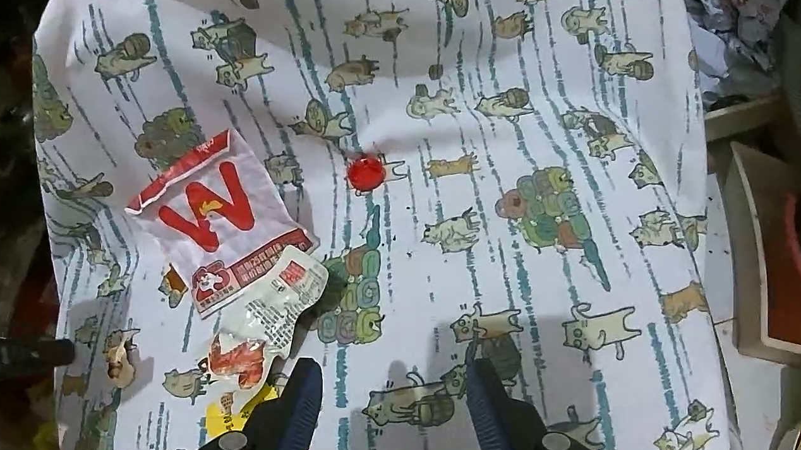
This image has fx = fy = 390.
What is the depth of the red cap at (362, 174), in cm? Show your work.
Real span ≈ 3.3 cm
Endpoints: (349, 181), (384, 165)
Span in pixels = √((384 - 349)² + (181 - 165)²) = 38 px
Distance from the camera = focal length · real span / span in pixels = 390 · 3.3 / 38 = 33.9 cm
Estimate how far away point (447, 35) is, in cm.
25.7
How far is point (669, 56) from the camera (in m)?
0.231
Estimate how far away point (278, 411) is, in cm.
9.0
